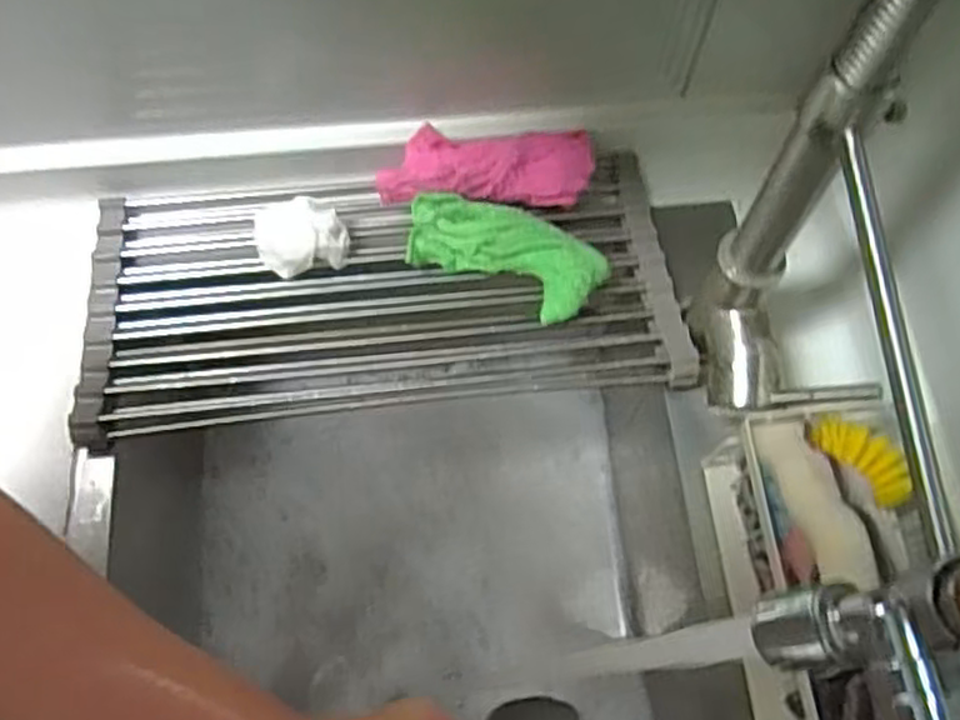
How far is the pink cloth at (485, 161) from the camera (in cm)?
56.9
